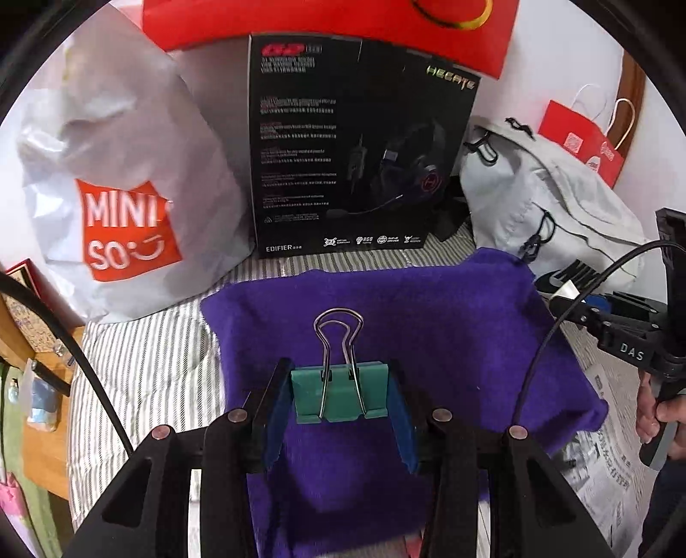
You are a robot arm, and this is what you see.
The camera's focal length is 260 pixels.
<question>I'd like the distance from the camera to the green binder clip seen at x=341, y=393. Round it.</question>
<answer>10 cm</answer>
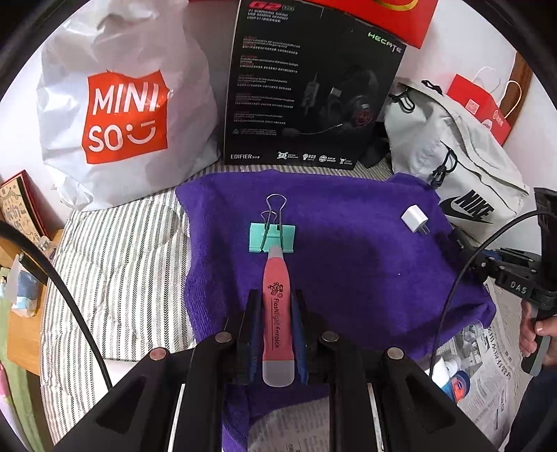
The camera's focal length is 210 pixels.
<question>I'd like the distance from the camera to the black headset box seen at x=306, y=90. Round it.</question>
<answer>20 cm</answer>
